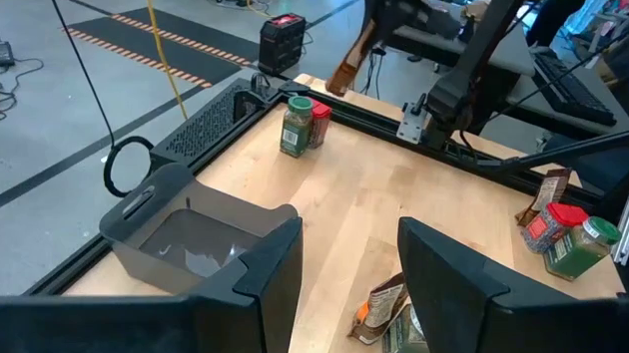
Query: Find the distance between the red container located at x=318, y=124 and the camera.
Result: 61.6 cm.
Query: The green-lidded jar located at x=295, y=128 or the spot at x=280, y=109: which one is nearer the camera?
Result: The green-lidded jar located at x=295, y=128.
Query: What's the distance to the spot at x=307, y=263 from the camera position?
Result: 45.2 cm.
